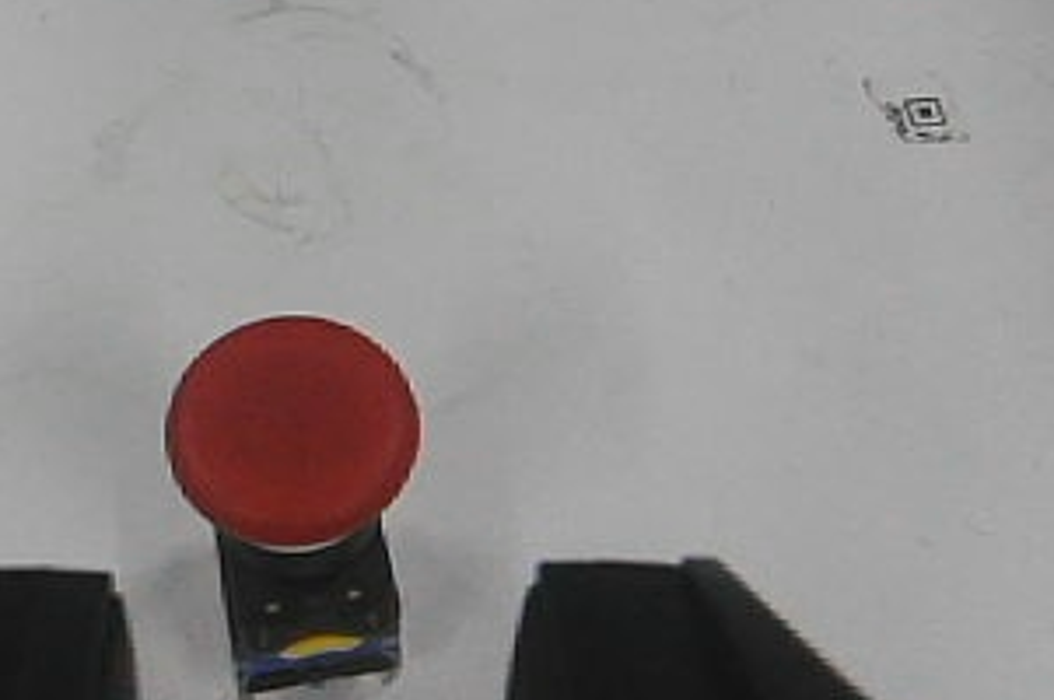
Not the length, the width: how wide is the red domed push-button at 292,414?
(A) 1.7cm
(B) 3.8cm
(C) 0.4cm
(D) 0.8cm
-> (B)
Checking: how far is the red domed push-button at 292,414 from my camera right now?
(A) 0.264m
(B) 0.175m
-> (A)
